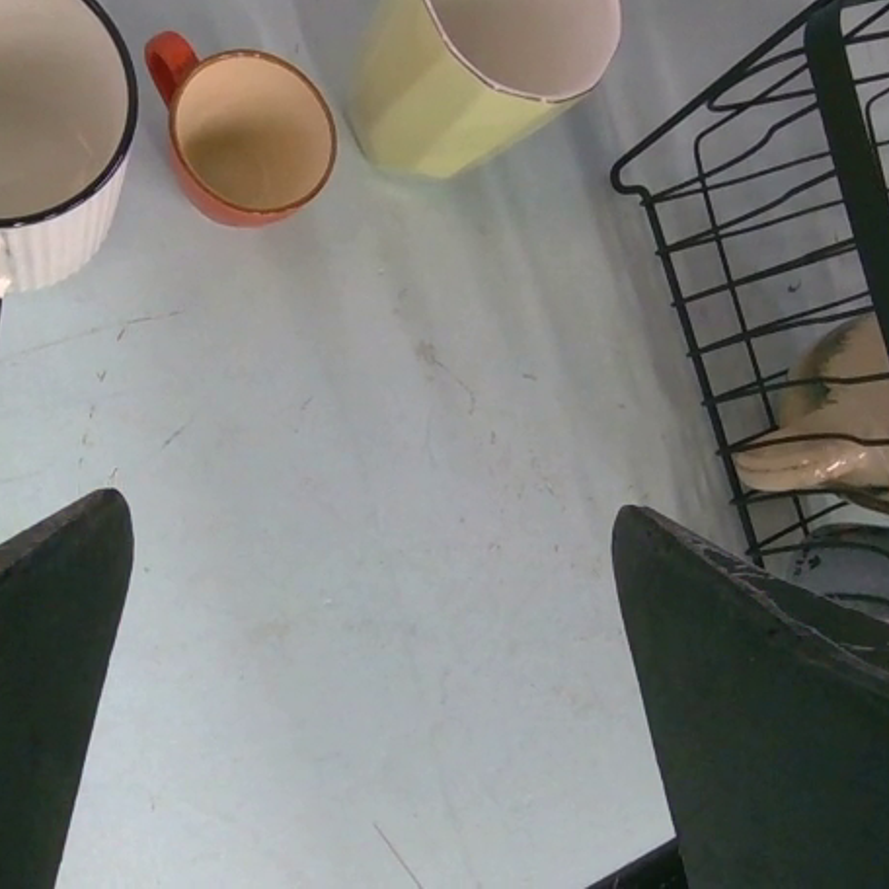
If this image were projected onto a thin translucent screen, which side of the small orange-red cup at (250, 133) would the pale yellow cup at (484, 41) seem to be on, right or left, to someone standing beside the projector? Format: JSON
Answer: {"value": "right"}
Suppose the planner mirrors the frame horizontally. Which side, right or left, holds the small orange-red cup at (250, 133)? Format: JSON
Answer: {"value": "right"}
